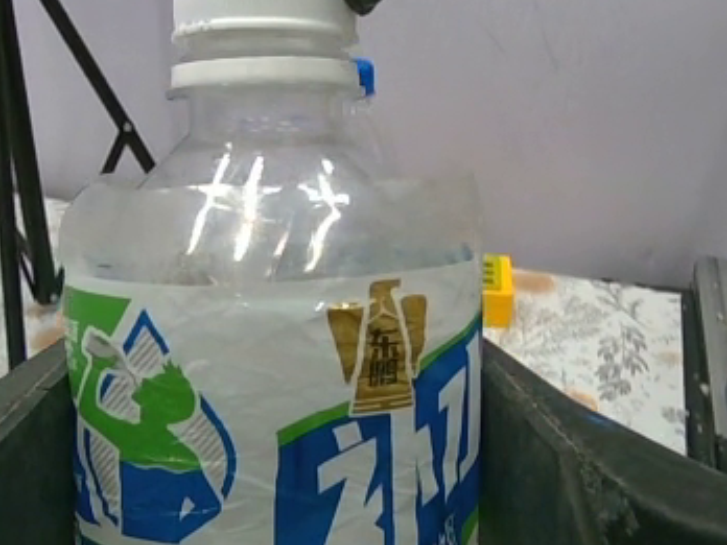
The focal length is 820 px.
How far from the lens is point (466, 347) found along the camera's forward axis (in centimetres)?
12.0

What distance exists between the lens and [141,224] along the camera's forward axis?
0.11 metres

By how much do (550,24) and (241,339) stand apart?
67.6 cm

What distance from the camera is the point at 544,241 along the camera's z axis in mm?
808

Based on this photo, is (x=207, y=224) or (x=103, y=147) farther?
(x=103, y=147)

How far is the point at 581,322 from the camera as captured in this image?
2.256ft

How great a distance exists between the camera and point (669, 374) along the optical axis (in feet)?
2.06

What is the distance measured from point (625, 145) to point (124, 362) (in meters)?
0.71

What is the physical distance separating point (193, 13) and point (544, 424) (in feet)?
0.25

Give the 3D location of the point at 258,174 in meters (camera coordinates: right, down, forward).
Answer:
(-0.015, -0.014, 0.115)

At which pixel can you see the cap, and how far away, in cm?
(251,5), 11.6 cm

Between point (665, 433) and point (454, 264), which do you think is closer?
point (454, 264)

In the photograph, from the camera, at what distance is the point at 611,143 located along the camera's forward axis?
0.75 m

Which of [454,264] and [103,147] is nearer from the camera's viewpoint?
[454,264]

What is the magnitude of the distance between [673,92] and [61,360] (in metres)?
0.69

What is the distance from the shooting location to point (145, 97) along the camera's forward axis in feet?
2.80

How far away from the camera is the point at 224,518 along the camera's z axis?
0.352 feet

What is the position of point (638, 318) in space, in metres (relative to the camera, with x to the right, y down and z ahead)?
(0.225, 0.037, 0.697)
